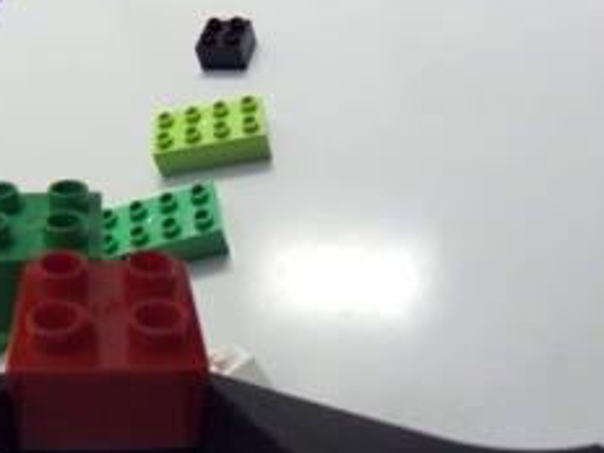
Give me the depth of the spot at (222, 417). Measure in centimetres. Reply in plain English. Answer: Roughly 8.3 centimeters from the viewpoint.
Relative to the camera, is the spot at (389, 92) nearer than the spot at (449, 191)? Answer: no
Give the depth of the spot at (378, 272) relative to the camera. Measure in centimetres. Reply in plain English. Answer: 27.3 centimeters from the camera.
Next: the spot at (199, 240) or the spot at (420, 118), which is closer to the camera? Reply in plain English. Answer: The spot at (199, 240) is closer to the camera.
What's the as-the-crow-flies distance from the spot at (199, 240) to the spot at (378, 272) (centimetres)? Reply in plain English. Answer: It's about 8.6 centimeters.
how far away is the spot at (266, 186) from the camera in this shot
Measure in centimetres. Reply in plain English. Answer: 31.2 centimeters or so.
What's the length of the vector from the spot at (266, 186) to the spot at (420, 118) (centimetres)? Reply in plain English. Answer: Around 9.7 centimeters.
